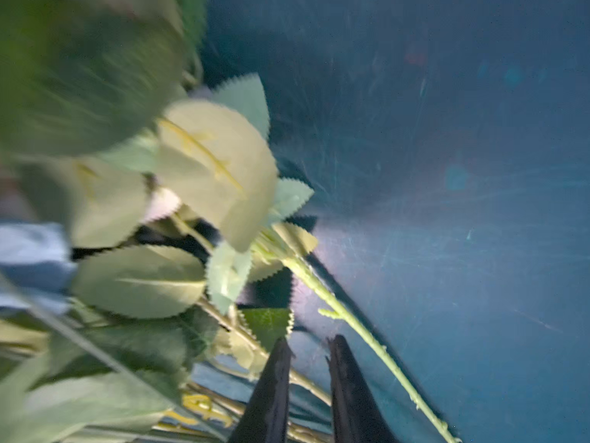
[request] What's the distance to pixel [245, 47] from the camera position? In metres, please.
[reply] 0.103 m.
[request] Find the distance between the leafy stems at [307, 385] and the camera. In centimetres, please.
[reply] 16.1 cm.
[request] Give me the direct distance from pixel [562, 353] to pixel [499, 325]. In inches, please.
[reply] 2.0 in.
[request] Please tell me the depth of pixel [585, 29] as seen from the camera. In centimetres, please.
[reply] 10.2 cm.
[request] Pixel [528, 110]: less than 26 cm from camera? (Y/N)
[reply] Y.
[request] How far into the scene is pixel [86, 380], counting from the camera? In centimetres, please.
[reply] 8.3 cm.
